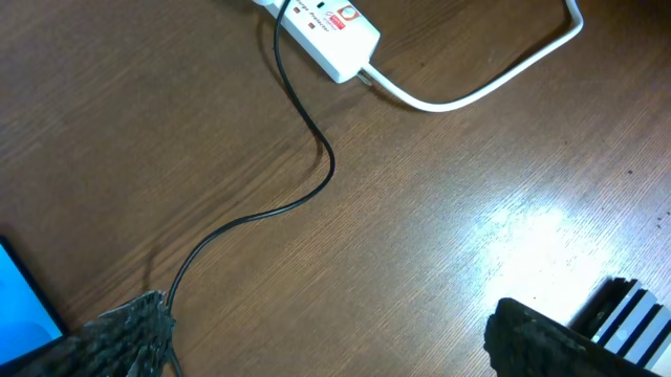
- the point at (390, 227) depth value: 33.7 cm.
- the point at (346, 180) to the point at (241, 359) dist: 19.2 cm.
- depth at the point at (164, 219): 31.9 cm.
